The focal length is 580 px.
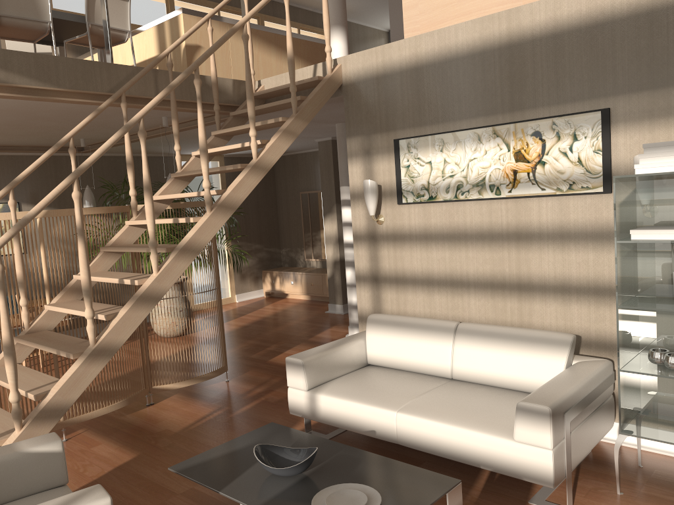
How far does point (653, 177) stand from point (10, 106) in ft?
14.9

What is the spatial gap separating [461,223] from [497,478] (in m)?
1.70

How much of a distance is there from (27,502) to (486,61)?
3525 mm

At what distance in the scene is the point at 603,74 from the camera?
11.0ft

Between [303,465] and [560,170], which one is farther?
[560,170]

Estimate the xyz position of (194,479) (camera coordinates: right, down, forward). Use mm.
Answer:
(-678, 1082, 2777)

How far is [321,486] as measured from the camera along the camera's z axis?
2.63 metres

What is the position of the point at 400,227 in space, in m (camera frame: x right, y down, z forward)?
(0.48, -0.19, 4.45)

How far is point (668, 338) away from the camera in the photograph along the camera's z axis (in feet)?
9.98

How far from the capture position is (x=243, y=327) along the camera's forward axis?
24.9ft

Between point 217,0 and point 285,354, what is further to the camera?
point 217,0

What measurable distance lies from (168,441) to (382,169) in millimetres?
2504

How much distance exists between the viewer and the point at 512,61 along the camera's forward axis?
146 inches

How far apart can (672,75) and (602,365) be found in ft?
5.29

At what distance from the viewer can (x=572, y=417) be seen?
9.27ft

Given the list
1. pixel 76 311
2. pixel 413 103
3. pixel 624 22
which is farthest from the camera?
pixel 413 103

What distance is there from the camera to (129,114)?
5.36 m

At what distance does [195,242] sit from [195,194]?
51cm

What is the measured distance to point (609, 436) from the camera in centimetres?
356

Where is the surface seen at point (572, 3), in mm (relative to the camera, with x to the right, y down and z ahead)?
(1387, -1464, 3431)

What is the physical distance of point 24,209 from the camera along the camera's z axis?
23.5 feet

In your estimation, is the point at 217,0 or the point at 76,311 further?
the point at 217,0

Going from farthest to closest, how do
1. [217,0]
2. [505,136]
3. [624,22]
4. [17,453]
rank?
[217,0] > [505,136] > [624,22] > [17,453]
